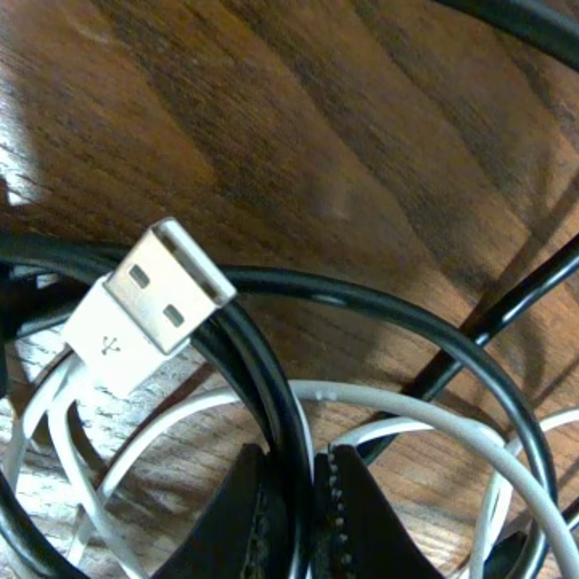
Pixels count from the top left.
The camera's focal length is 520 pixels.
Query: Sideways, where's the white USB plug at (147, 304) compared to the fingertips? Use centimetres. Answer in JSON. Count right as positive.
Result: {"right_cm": -1.9}
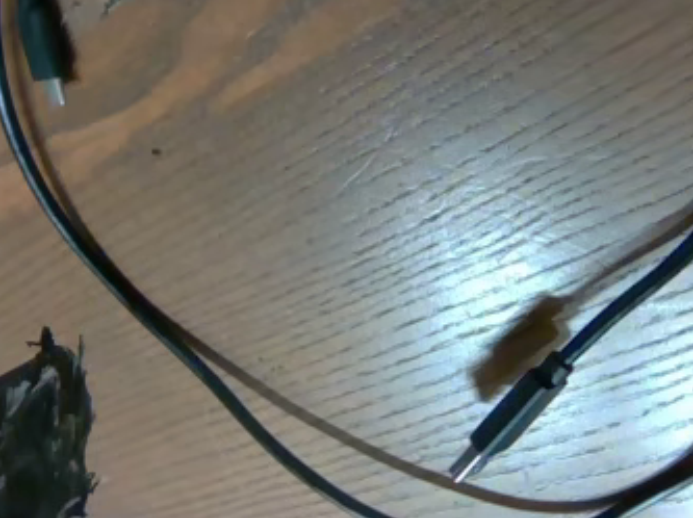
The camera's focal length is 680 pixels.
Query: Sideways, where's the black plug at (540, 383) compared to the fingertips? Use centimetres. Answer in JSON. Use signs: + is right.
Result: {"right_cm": 3.4}
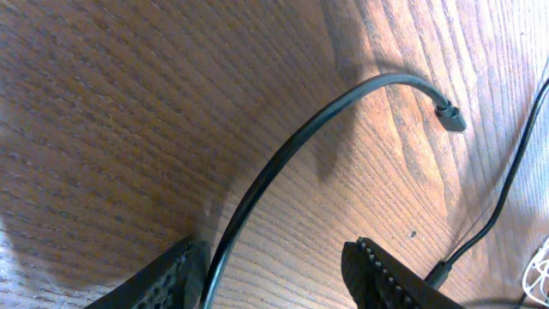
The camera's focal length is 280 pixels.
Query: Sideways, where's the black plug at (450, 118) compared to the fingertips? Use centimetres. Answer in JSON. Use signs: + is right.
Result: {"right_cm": 9.9}
